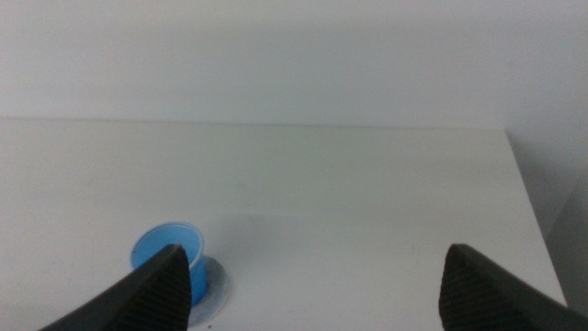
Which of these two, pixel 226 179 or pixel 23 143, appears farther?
pixel 23 143

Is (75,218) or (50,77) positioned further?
(50,77)

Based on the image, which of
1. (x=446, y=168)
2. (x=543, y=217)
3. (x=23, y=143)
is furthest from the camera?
(x=543, y=217)

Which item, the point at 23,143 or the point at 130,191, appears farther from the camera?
the point at 23,143

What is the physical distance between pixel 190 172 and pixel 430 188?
337mm

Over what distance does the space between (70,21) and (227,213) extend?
363mm

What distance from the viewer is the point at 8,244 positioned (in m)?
0.515

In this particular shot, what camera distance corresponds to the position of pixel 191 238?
0.422 metres

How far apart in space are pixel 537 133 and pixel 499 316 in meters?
0.659

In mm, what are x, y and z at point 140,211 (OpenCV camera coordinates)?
(-203, 61, 549)

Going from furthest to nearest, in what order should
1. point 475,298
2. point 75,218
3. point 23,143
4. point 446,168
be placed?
point 23,143 → point 446,168 → point 75,218 → point 475,298

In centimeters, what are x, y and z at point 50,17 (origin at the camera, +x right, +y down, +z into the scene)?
(-35.1, -21.2, 59.9)

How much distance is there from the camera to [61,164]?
2.034ft

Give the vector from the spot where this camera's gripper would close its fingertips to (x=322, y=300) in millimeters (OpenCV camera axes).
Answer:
(23, 114, 330)

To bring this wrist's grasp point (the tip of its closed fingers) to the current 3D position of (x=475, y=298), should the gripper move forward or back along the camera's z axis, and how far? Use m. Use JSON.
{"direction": "back", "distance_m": 0.020}

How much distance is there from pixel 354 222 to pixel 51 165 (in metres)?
0.450

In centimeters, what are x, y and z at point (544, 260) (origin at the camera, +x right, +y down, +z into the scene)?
(28.4, 10.9, 47.5)

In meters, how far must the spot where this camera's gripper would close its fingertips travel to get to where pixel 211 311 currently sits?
0.359

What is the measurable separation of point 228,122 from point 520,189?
0.442 meters

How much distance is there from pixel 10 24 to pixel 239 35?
345mm

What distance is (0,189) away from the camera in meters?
0.580

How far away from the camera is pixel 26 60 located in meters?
0.654

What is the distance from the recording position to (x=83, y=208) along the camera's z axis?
555mm

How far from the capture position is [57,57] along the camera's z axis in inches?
25.39

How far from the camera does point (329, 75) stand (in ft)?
2.037

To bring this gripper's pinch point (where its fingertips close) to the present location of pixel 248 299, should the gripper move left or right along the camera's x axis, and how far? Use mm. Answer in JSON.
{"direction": "left", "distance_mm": 56}

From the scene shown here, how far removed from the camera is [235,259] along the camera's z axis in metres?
0.490
